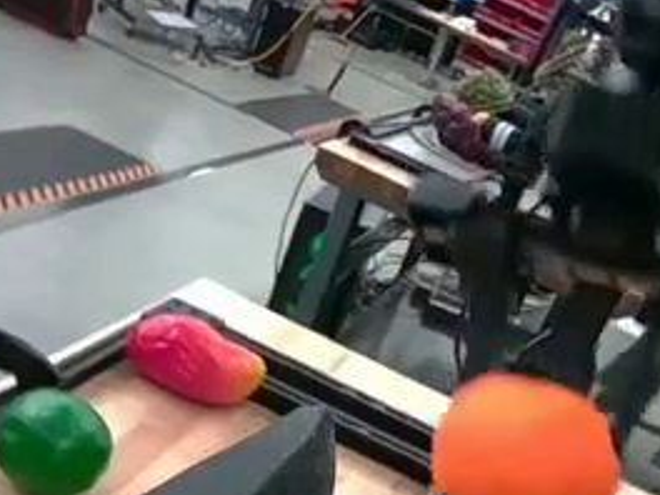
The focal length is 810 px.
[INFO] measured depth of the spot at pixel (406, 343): 9 ft
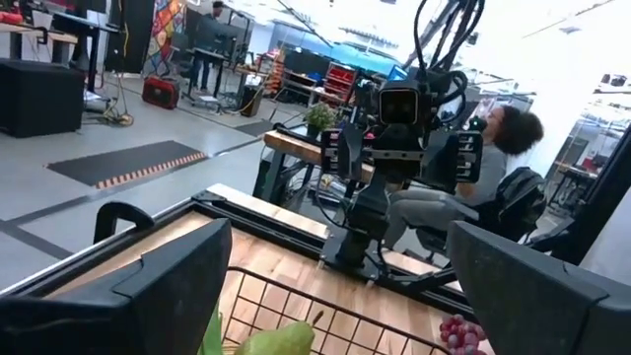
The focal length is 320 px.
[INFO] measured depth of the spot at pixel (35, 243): 5 ft
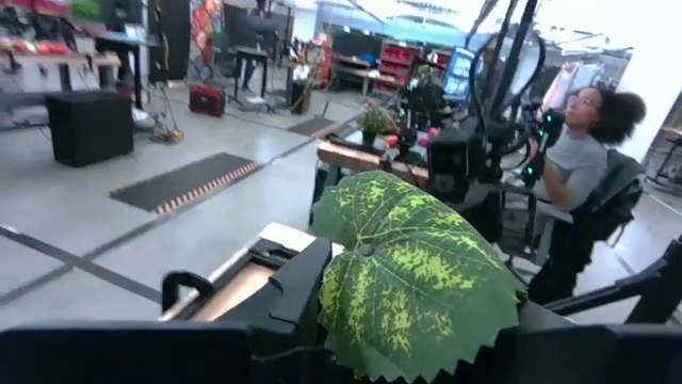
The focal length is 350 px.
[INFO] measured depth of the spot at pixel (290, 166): 12 ft
